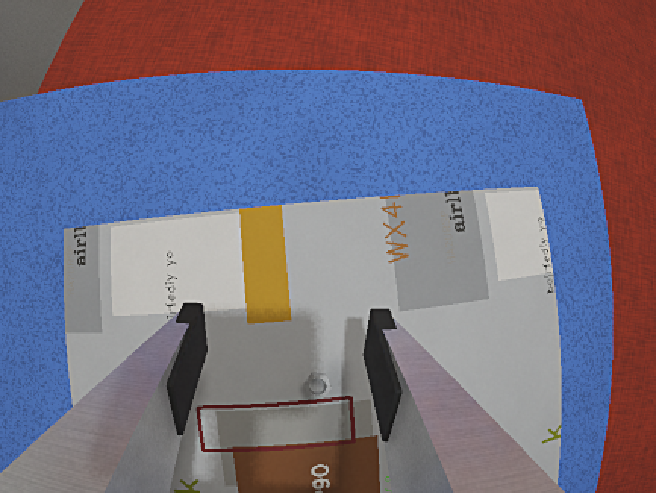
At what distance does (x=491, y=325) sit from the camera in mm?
160

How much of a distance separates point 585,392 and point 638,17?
0.332 m

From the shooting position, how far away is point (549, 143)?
0.682ft

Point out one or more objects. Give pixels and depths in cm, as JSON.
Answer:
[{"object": "nut", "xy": [321, 393], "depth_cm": 14.7}, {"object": "book", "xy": [314, 319], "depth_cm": 15.6}]

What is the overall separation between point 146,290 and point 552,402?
193 millimetres

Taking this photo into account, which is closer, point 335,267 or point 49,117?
point 335,267

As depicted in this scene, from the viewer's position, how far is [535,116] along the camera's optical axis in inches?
8.28

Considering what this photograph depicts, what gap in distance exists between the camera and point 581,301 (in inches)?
7.64

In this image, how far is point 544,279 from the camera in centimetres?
16.5

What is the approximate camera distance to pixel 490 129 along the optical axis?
206 millimetres

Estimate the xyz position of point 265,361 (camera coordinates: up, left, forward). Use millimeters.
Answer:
(-47, 24, 152)

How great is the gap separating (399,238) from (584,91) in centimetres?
18.9

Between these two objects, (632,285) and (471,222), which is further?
(632,285)

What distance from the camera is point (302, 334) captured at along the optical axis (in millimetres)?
155

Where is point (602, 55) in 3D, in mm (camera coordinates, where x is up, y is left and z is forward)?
(143, -216, 227)

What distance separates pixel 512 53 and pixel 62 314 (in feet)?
1.030

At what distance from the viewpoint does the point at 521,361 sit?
0.159 metres

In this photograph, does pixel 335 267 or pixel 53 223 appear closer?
pixel 335 267
